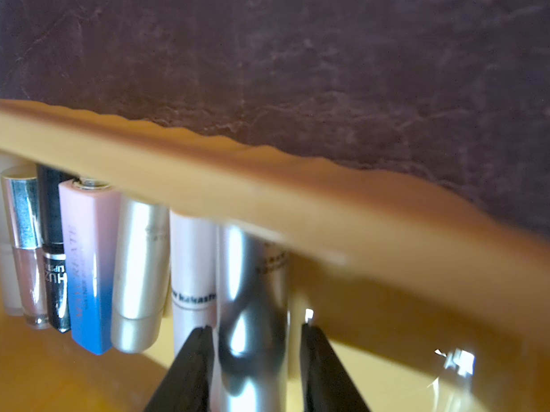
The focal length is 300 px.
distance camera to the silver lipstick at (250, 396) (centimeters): 9.1
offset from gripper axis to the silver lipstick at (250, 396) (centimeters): left by 0.1; down by 0.8
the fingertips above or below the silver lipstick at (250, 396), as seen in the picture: above
